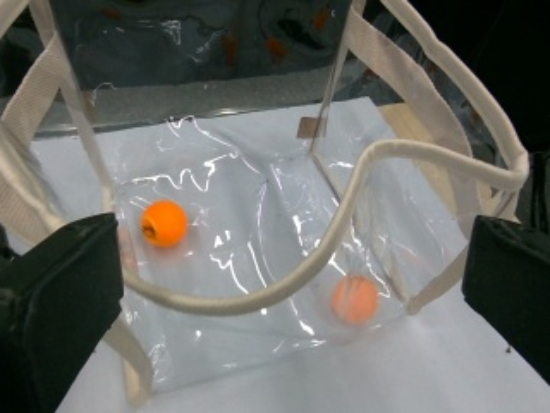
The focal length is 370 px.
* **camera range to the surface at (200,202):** 36.9 cm
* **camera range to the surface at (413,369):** 30.7 cm
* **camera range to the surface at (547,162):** 145.8 cm
